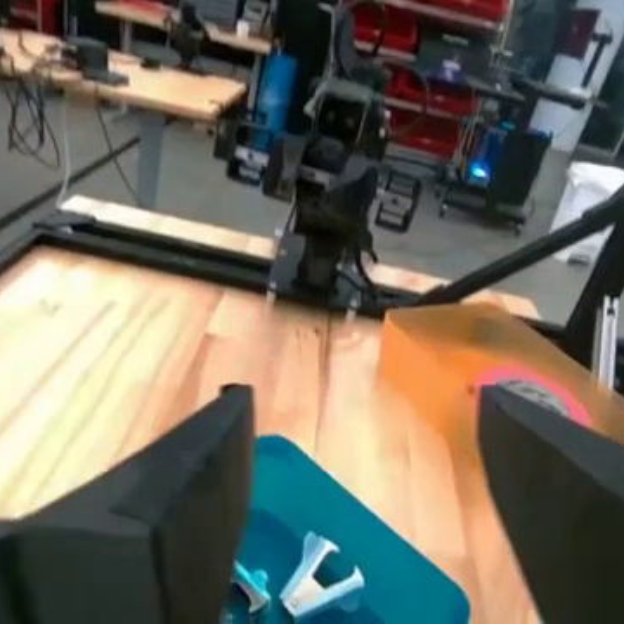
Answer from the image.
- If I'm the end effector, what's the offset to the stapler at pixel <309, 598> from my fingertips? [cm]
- Left: 1.8 cm / down: 23.4 cm / forward: 17.7 cm.
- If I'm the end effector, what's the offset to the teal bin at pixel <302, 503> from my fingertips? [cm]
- Left: 2.4 cm / down: 21.2 cm / forward: 24.2 cm.
